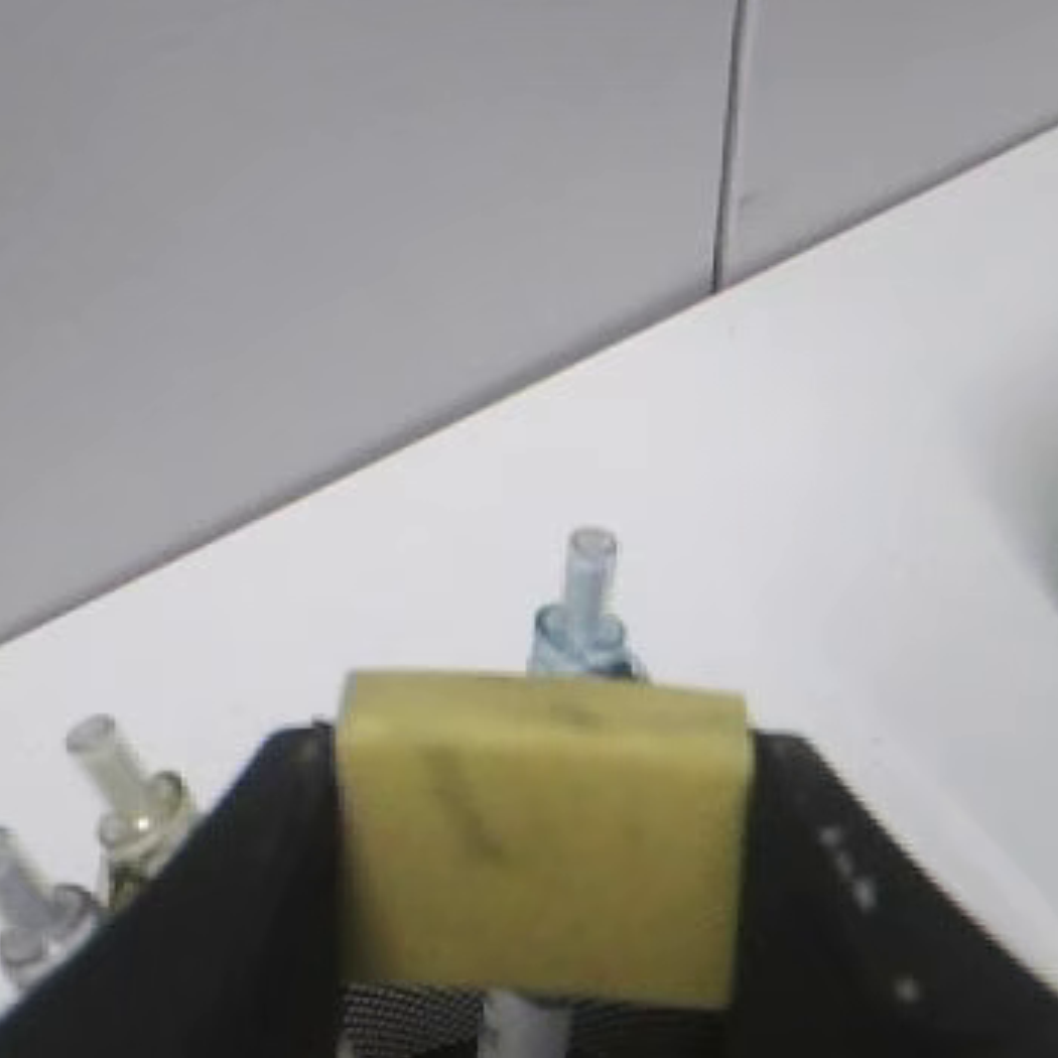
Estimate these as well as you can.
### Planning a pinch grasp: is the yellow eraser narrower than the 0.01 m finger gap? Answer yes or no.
no

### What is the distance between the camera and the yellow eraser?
approximately 0.110 m

